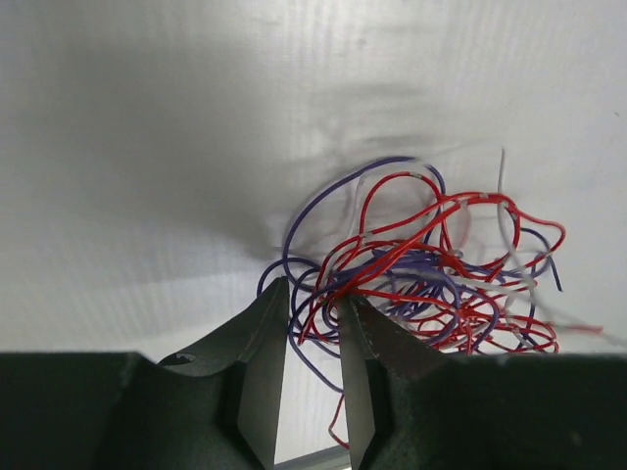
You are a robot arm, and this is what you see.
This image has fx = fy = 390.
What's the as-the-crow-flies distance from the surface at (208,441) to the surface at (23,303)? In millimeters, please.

116

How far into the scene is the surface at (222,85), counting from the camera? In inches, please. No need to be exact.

4

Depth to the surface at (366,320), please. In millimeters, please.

98

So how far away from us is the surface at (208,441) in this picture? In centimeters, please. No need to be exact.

6

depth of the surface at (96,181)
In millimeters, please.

117

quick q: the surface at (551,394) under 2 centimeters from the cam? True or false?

false

